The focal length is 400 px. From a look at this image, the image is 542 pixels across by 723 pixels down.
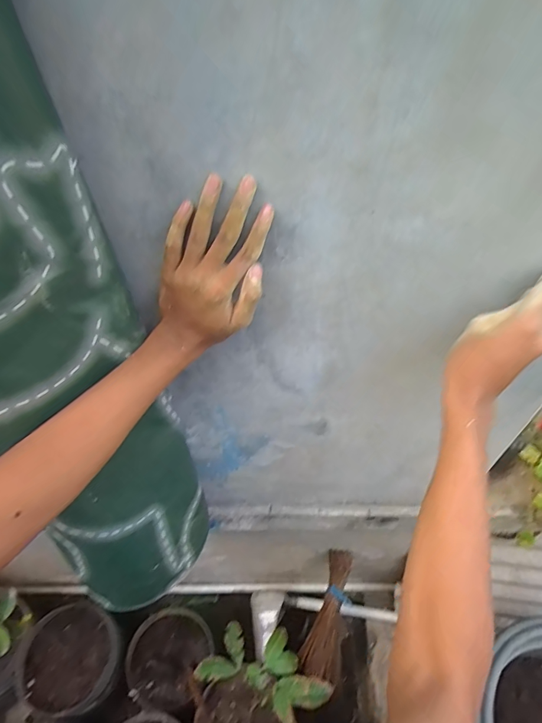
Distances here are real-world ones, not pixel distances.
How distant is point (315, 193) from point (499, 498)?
0.793 meters

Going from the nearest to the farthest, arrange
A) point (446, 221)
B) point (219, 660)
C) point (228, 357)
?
point (446, 221) → point (228, 357) → point (219, 660)

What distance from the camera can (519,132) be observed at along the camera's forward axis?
31.9 cm

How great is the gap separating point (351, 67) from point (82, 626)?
1.471 meters

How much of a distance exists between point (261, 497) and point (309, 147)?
668mm

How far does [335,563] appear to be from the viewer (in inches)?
43.29

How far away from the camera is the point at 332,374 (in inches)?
21.25

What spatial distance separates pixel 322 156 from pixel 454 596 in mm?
378

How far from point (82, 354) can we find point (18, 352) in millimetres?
59

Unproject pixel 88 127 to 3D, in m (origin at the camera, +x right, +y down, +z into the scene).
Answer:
(-0.144, -0.184, 0.318)

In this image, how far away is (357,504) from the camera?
81.9cm

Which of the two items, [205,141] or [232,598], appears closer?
[205,141]

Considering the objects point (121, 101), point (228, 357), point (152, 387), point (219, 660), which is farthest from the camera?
point (219, 660)

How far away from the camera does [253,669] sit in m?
0.751

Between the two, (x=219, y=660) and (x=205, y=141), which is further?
(x=219, y=660)

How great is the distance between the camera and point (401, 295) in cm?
43.9

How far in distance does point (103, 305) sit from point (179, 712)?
1213 millimetres

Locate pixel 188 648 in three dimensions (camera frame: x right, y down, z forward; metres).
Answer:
(-0.255, 0.880, 1.238)

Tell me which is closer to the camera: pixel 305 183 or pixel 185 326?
pixel 305 183

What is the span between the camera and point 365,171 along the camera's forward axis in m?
0.342

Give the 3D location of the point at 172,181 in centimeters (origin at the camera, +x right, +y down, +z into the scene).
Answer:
(-8.6, -15.7, 35.1)

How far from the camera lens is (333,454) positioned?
69.2 centimetres

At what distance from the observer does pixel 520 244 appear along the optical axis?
39.4cm
